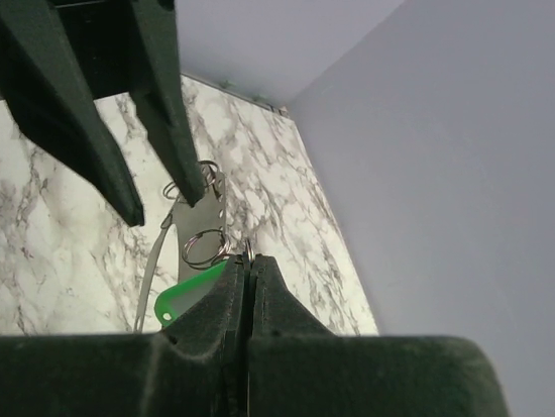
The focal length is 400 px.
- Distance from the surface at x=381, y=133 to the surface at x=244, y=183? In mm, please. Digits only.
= 334
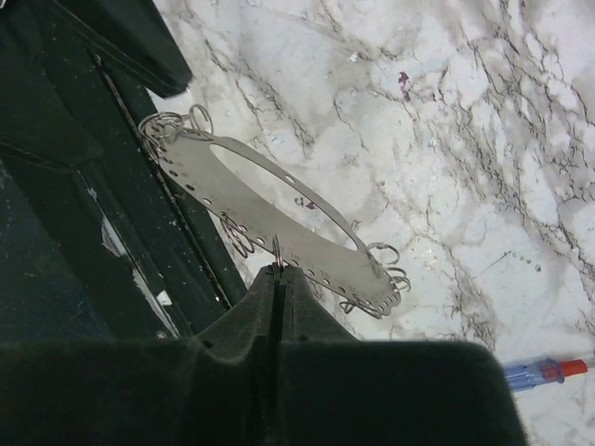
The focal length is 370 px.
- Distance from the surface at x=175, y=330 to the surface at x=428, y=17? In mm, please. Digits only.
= 378
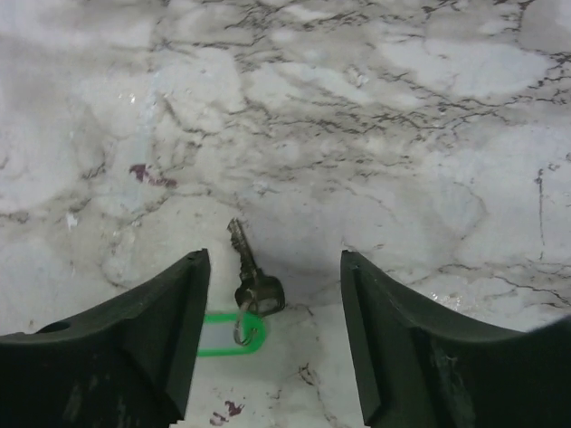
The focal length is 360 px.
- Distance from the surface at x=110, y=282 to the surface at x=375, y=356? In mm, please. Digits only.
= 148
